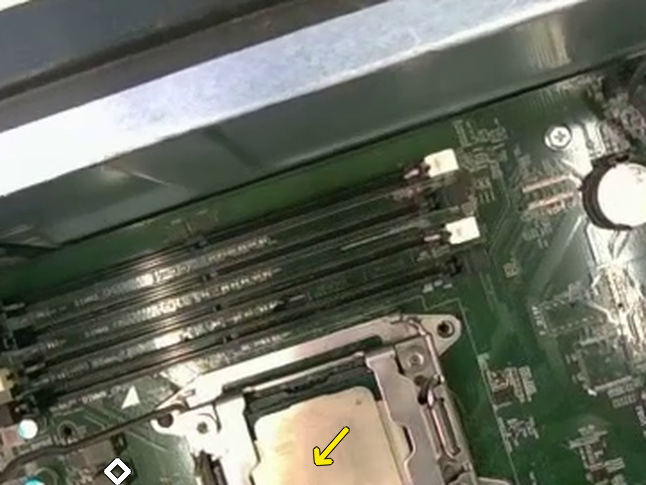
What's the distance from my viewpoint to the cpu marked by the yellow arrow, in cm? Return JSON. {"value_cm": 21.8}
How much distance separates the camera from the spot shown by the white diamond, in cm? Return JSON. {"value_cm": 22.1}
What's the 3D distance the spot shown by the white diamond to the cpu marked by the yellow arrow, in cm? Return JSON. {"value_cm": 6.3}
